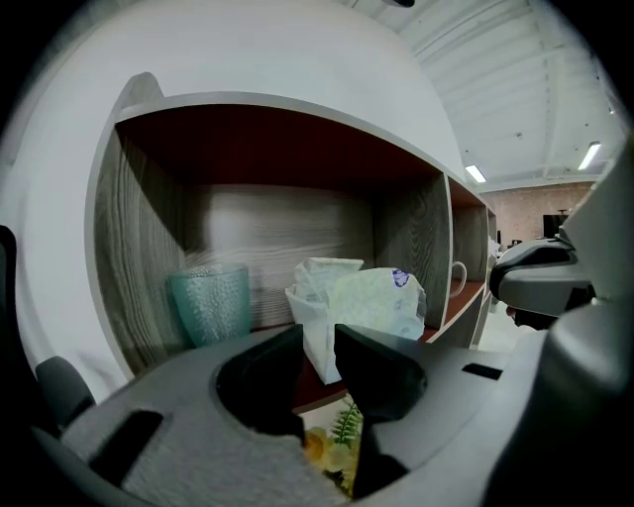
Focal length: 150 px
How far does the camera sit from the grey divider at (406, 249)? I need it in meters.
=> approx. 0.204 meters
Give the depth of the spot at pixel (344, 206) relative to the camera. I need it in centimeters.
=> approx. 23.9 centimeters
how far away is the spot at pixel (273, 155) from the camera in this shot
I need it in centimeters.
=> approx. 12.1 centimeters
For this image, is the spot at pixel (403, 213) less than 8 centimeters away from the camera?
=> no
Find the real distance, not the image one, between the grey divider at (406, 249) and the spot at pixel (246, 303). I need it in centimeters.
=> approx. 22.3 centimeters
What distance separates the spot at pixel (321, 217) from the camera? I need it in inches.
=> approx. 8.9 inches
